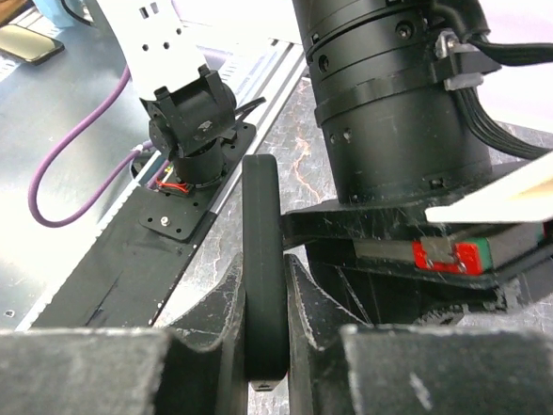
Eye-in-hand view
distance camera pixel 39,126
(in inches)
21.7 in.
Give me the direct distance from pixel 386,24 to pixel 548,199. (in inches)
2.8 in.
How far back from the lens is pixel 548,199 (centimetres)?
7.5 cm.
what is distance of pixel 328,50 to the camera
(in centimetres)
12.6 cm.
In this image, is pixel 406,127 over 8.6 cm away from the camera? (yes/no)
Yes.
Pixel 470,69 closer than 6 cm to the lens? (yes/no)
No.
